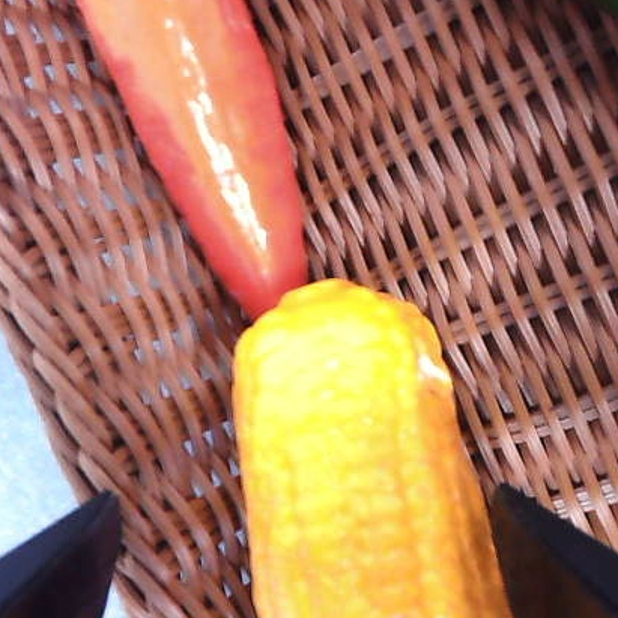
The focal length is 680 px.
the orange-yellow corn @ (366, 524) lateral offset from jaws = 0.8 centimeters to the right
